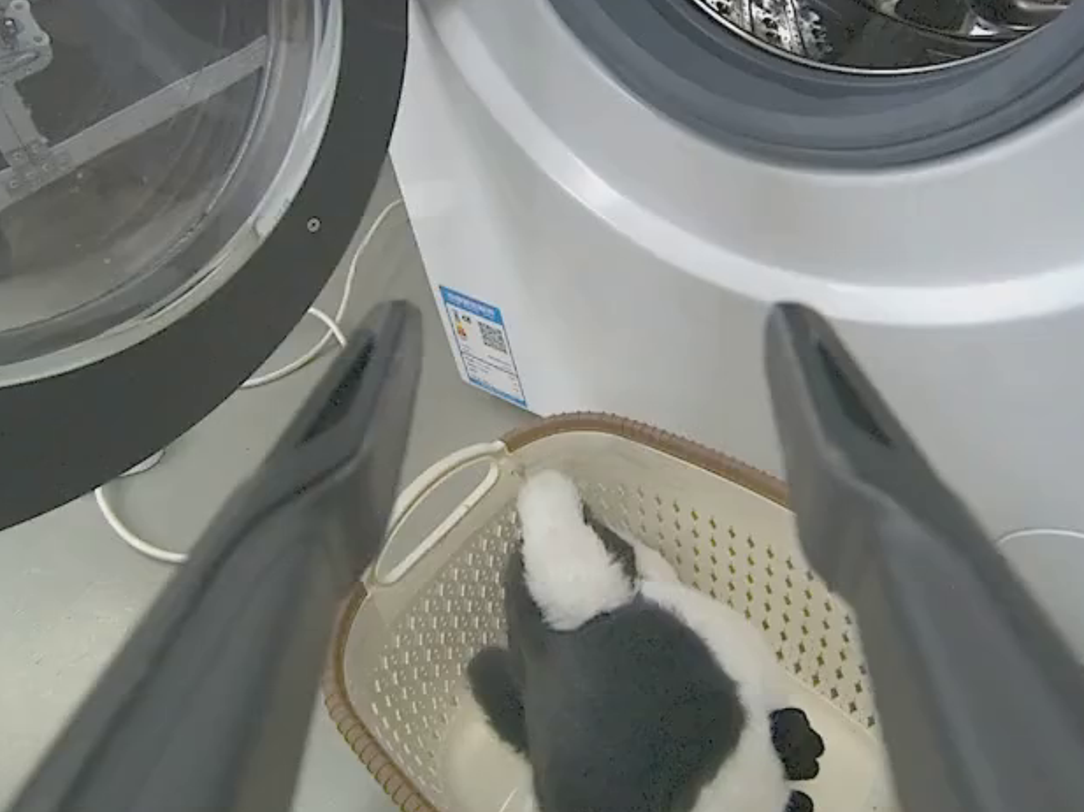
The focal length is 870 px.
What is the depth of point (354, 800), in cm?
53.2
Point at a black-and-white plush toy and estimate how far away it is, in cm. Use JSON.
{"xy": [633, 684], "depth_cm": 43.5}
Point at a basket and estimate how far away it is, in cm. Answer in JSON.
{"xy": [687, 500], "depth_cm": 52.9}
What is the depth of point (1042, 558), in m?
0.462
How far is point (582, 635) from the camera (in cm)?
46.6
